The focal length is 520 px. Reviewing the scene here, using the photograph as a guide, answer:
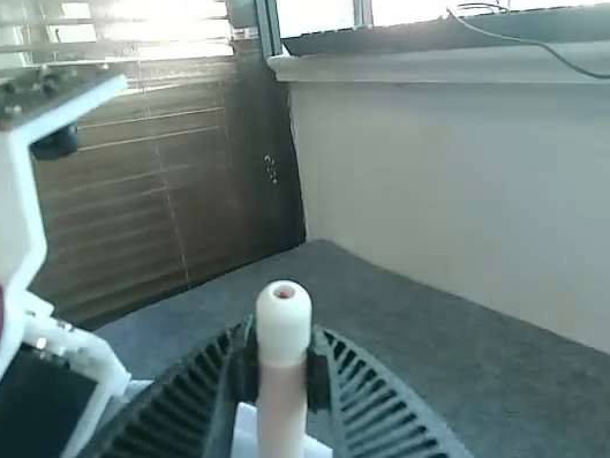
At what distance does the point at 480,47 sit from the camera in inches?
19.67

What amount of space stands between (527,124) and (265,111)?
1.368ft

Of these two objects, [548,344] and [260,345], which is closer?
[260,345]

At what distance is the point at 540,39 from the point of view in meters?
0.452

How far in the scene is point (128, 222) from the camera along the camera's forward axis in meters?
0.715

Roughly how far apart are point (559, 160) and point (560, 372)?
20.8cm

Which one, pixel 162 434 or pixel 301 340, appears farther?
pixel 301 340

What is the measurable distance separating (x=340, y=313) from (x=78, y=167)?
1.231 feet

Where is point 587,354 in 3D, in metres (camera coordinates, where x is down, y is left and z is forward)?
(0.127, -0.286, 0.523)

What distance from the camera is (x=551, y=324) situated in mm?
575

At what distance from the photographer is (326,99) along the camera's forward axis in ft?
2.543

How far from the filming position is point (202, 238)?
795 mm

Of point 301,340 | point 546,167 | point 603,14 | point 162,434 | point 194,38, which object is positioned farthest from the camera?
point 194,38

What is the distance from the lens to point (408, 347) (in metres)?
0.569

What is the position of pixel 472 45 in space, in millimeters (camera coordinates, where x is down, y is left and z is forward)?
(-176, -161, 503)

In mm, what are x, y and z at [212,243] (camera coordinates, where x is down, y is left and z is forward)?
(23, 143, 809)

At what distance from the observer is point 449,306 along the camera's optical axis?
64.6 cm

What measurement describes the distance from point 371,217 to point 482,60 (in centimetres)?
31.6

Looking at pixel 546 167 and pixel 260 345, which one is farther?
pixel 546 167

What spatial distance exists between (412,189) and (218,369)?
2.000 ft

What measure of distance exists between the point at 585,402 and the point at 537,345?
9.4cm

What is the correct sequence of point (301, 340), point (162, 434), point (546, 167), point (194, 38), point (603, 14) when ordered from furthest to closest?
point (194, 38) > point (546, 167) > point (603, 14) > point (301, 340) > point (162, 434)

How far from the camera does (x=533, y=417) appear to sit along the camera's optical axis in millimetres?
453
